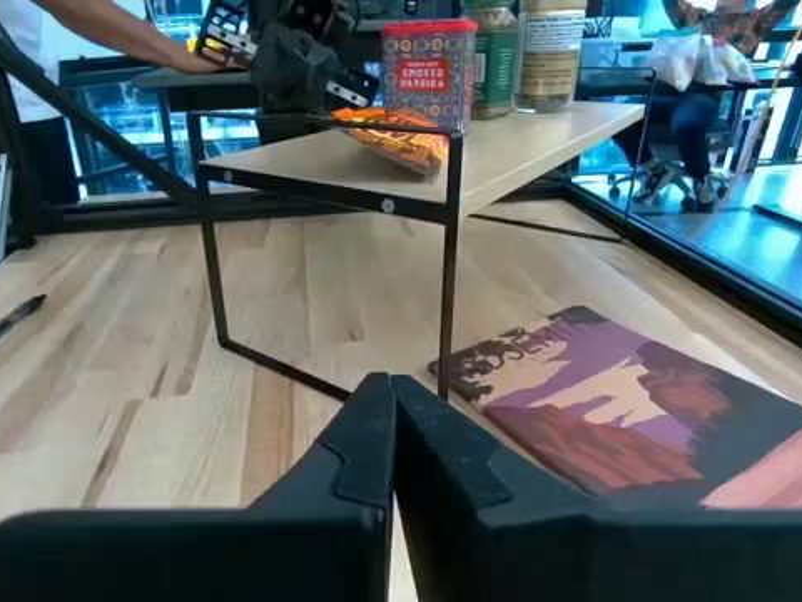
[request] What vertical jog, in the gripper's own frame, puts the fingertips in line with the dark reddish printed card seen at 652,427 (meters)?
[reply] Go 0.130 m down.
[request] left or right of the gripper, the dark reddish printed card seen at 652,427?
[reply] Pretty sure it's right.
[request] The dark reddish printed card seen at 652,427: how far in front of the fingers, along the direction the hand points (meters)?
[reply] Around 0.184 m forward.
